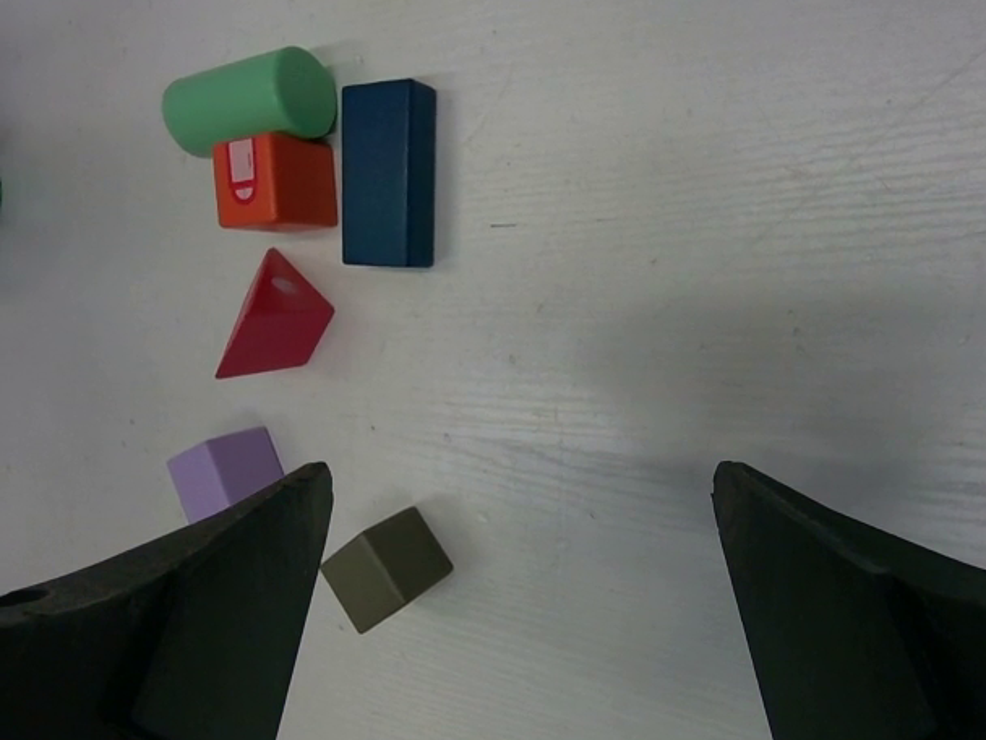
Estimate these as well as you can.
<question>To separate the purple cube @ 229,468 from the gripper, is it good advice to move the purple cube @ 229,468 toward the camera image's right? Answer in JSON.</question>
<answer>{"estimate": "no"}</answer>
<question>From the camera's view, to which side is the gripper displaced from the purple cube @ 229,468, right or left? Answer in JSON.</question>
<answer>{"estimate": "right"}</answer>
<question>From the wrist camera's view, if the gripper slides left, is it moving toward or away from the green roller? Answer in JSON.</question>
<answer>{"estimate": "toward"}</answer>
<question>Suppose you stand behind the camera facing the same way. Which shoulder, right or left, is the green roller farther from? Answer in JSON.</question>
<answer>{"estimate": "right"}</answer>
